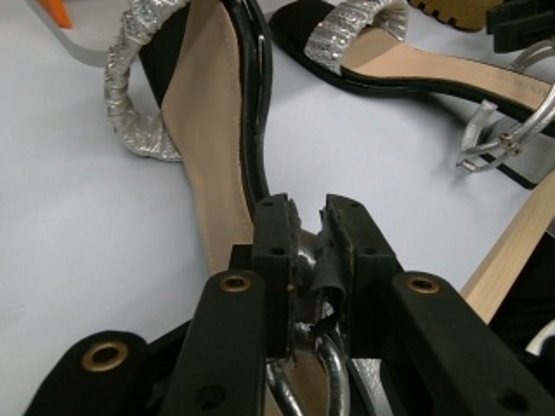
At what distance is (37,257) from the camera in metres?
0.164

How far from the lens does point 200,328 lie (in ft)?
0.201

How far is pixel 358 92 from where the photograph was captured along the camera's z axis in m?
0.288

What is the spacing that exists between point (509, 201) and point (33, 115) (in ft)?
1.000

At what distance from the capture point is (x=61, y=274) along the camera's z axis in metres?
0.162

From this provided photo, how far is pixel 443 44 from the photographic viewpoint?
1.233ft

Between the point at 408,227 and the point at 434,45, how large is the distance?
9.23 inches

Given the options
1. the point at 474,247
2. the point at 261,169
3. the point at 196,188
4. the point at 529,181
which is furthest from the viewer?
the point at 529,181

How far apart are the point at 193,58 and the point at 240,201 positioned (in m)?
0.080

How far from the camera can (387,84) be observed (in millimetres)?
282

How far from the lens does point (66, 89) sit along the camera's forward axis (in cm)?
22.3

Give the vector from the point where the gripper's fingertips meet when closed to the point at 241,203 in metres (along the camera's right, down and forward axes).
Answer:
(-0.023, -0.009, 0.034)

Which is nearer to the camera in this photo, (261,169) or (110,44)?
(261,169)

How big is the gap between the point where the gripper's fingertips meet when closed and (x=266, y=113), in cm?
6.5

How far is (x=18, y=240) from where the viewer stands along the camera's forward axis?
0.545ft

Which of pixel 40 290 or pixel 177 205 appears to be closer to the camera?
pixel 40 290

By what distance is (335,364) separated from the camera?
3.36 inches

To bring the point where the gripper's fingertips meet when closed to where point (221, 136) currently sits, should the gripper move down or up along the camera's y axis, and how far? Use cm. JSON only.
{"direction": "up", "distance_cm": 3.9}

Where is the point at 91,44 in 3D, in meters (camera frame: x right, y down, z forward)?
(-0.117, -0.103, 0.234)

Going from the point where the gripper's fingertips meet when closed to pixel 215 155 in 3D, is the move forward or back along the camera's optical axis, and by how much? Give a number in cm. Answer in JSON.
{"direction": "forward", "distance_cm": 5.8}

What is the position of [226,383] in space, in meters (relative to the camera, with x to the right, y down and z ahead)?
(-0.007, 0.024, 0.051)

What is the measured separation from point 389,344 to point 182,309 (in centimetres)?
11.2

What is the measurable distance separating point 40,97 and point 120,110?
0.070 meters

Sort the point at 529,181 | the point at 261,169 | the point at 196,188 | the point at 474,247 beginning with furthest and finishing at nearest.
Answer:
the point at 529,181 > the point at 474,247 > the point at 196,188 > the point at 261,169

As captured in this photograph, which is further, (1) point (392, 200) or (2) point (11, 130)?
(1) point (392, 200)

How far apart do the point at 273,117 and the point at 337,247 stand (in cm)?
17.5

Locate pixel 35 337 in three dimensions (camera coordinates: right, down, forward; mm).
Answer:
(-95, 51, 146)
